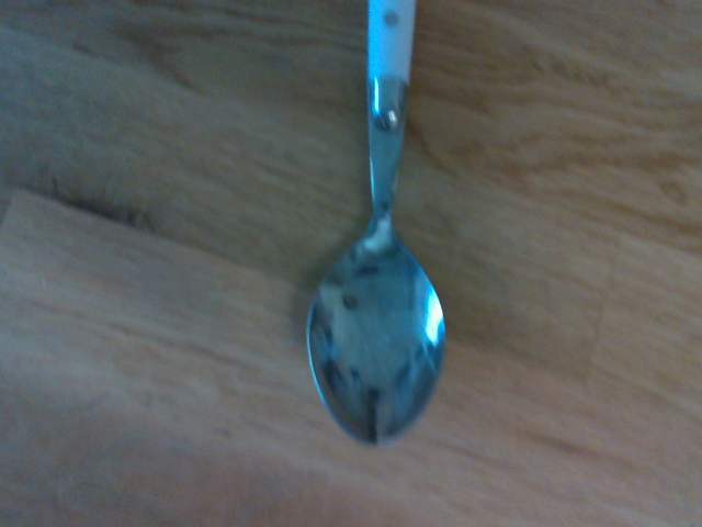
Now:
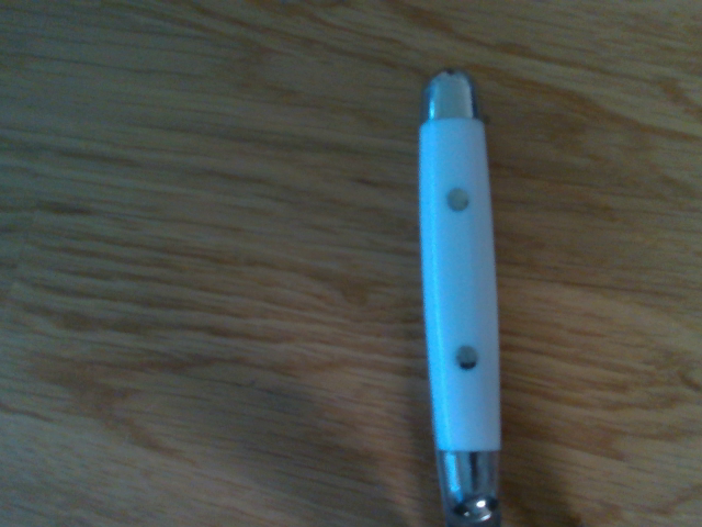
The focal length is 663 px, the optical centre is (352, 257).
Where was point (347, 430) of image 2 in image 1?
[313, 84]
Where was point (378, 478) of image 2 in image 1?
[331, 114]
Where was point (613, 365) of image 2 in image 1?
[490, 54]
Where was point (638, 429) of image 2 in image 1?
[501, 95]
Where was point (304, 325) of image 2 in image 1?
[291, 16]
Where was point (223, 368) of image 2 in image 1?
[235, 39]
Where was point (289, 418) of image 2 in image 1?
[276, 74]
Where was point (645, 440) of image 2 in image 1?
[505, 102]
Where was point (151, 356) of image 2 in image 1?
[189, 28]
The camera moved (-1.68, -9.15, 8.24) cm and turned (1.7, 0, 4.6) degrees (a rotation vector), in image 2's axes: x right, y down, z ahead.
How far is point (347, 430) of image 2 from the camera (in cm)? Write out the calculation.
In image 1: (313, 84)
Lens distortion: small
With the camera's turn undone = (313, 84) rotated by (-1.7, 0, -4.6) degrees = (300, 108)
Disparity in y = 108 − 430 = -322 px
Pixels from centre = 108 − 257 = -149 px
Depth = (focal length × move down − pixels from centre × move ahead) ÷ disparity = (663 × (-9.15) − (-149) × 8.24) ÷ (-322) = (-6066.45 − (-1227.76)) ÷ (-322) = -4838.69 ÷ (-322) = 15.0 cm
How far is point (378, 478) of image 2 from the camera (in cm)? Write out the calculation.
In image 1: (331, 114)
Lens distortion: small
With the camera's turn undone = (331, 114) rotated by (-1.7, 0, -4.6) degrees = (321, 137)
Disparity in y = 137 − 478 = -341 px
Pixels from centre = 137 − 257 = -120 px
Depth = (focal length × move down − pixels from centre × move ahead) ÷ disparity = (663 × (-9.15) − (-120) × 8.24) ÷ (-341) = (-6066.45 − (-988.8)) ÷ (-341) = -5077.65 ÷ (-341) = 14.9 cm
